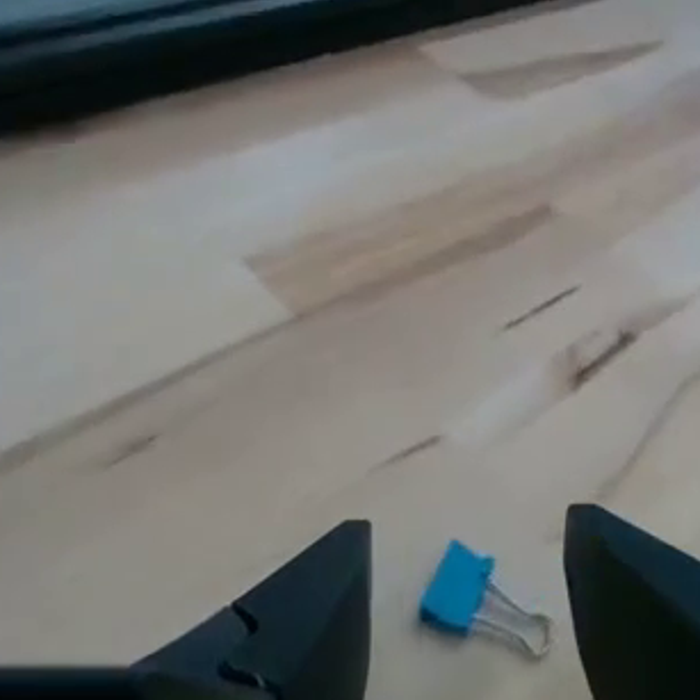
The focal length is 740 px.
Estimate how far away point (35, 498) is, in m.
0.136
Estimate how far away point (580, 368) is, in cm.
18.0
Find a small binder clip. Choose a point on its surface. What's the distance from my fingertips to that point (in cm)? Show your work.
Where the fingertips would meet: pixel (476, 544), depth ~ 11.0 cm
Small binder clip: pixel (457, 591), depth ~ 13.6 cm
Forward = object depth - fingertip depth = 13.6 - 11.0 = 2.6 cm
Right of the fingertips ~ -0.1 cm
Down from the fingertips ~ 1.3 cm
Total distance = sqrt(forward**2 + right**2 + down**2) = sqrt(2.6**2 + (-0.1)**2 + 1.3**2) = 2.9 cm
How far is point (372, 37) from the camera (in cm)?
26.3
